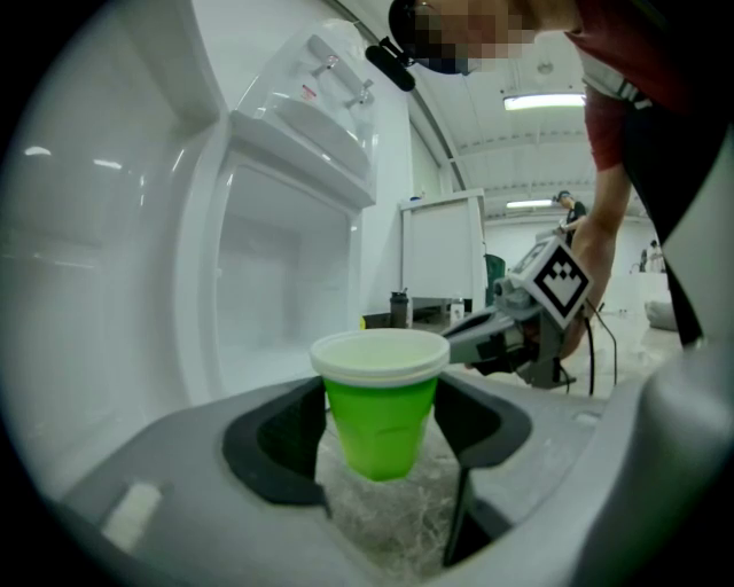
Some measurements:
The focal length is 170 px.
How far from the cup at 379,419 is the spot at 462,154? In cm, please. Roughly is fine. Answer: 443 centimetres
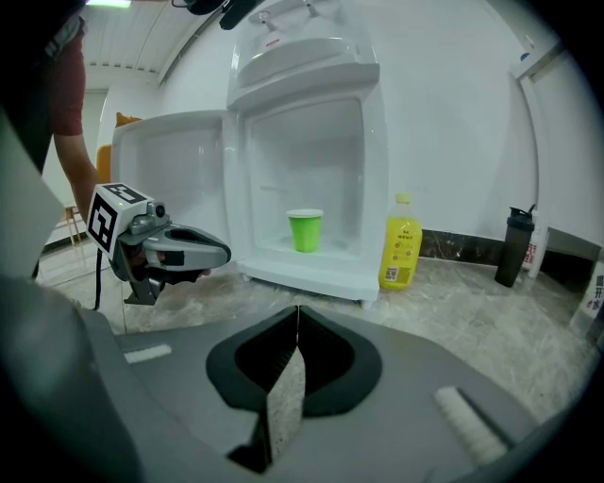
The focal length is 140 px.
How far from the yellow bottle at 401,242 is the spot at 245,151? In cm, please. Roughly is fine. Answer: 38 centimetres
